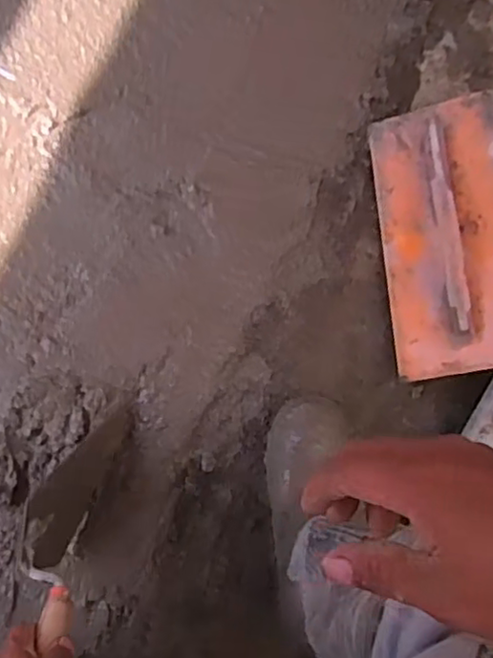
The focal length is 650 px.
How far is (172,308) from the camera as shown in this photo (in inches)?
31.36

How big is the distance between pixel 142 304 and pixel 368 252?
11.53 inches

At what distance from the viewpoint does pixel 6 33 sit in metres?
0.818

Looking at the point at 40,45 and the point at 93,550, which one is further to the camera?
the point at 40,45

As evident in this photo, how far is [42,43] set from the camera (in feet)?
2.703

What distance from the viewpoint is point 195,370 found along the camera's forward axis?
30.99 inches

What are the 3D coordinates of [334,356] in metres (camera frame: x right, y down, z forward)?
(0.111, 0.039, 0.834)

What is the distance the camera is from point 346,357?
0.835 meters

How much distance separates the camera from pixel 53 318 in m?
0.764

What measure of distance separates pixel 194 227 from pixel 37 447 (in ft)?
1.045

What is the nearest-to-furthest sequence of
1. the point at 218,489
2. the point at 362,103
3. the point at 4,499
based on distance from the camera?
the point at 4,499 → the point at 218,489 → the point at 362,103

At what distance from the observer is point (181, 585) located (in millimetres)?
748

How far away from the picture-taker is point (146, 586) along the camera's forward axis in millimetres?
733

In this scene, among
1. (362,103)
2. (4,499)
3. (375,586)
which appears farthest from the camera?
(362,103)

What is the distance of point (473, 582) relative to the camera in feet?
0.899

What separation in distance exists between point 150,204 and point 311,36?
288 millimetres

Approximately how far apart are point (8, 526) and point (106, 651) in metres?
0.187

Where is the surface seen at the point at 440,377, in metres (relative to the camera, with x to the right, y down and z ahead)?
(0.237, 0.063, 0.805)

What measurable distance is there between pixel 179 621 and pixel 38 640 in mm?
228

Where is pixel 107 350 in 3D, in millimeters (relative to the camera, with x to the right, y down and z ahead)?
(-163, 29, 768)

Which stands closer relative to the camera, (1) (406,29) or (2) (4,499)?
(2) (4,499)

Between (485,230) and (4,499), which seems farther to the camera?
(485,230)

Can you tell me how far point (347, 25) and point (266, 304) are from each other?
1.172ft
